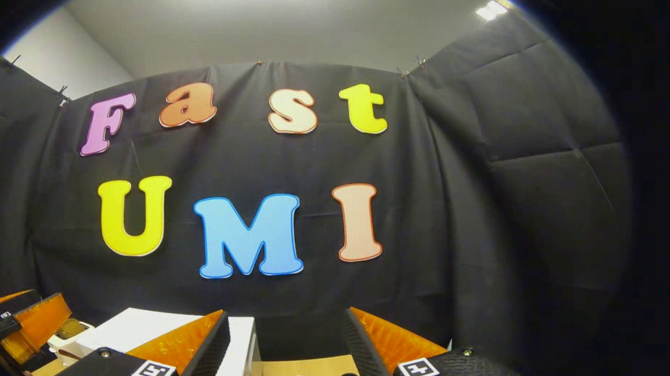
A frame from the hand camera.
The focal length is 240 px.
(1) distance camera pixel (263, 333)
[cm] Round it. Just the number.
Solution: 63
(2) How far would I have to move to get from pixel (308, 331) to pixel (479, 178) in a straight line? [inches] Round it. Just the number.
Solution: 33
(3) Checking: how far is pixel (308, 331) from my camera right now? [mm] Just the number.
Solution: 678
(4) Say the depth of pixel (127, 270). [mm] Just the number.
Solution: 499
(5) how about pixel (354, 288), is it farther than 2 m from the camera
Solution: nope
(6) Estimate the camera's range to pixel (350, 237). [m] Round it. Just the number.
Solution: 0.80
